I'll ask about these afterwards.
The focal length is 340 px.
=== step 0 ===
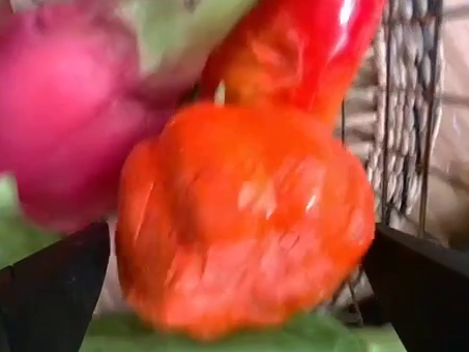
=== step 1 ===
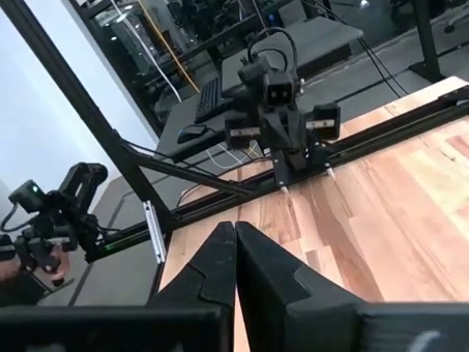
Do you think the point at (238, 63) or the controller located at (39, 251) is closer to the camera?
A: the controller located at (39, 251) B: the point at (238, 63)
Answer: A
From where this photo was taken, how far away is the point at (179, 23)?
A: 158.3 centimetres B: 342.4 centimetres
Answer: B
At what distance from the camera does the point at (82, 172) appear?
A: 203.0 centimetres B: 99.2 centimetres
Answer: B
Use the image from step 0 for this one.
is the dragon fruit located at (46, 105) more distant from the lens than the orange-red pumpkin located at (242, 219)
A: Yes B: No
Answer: A
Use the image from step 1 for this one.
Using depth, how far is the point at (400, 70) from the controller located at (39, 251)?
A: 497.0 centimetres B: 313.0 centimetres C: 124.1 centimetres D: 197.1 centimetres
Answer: B
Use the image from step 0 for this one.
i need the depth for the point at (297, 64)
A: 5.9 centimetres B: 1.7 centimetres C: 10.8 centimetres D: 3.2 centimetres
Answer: C
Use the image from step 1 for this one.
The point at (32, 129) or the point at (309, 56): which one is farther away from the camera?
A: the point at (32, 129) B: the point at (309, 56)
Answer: A
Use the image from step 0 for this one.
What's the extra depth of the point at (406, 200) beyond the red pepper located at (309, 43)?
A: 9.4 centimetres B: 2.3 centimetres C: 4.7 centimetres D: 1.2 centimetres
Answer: A
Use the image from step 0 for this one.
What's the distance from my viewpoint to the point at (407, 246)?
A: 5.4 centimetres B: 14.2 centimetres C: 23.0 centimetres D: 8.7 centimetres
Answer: D
